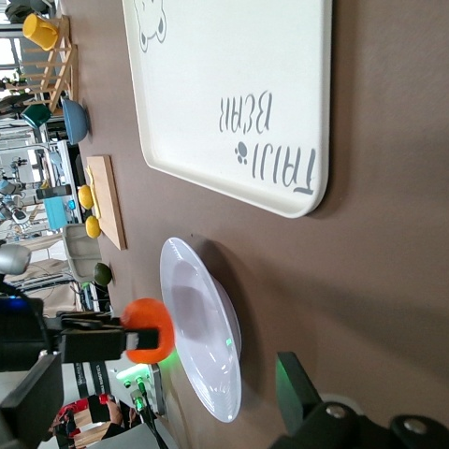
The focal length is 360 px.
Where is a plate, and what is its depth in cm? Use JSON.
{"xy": [196, 301], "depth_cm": 47.5}
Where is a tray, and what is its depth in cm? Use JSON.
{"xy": [232, 84], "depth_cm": 30.2}
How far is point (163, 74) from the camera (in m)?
0.436
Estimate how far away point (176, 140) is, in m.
0.444
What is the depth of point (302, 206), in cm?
25.0
